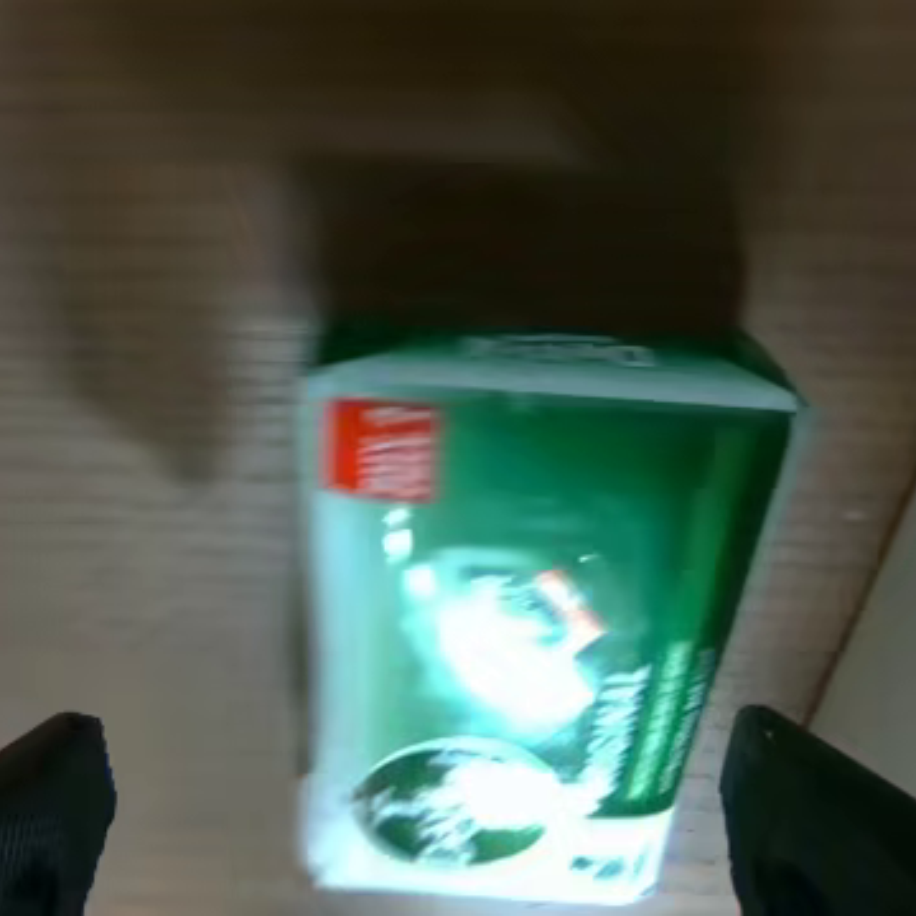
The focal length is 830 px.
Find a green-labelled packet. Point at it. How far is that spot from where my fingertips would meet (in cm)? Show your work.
Where the fingertips would meet: at (386, 752), depth ≈ 9.5 cm
Green-labelled packet: at (545, 466), depth ≈ 8.7 cm
Ahead = object depth − fingertip depth = 8.7 − 9.5 = -0.8 cm
Right of the fingertips ≈ 1.7 cm
Down from the fingertips ≈ -3.3 cm
Straight-line distance = √(ahead² + right² + down²) = √((-0.8)² + 1.7² + (-3.3)²) = 3.8 cm
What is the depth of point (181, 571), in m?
0.13
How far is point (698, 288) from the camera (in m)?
0.10
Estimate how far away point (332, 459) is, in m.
0.09
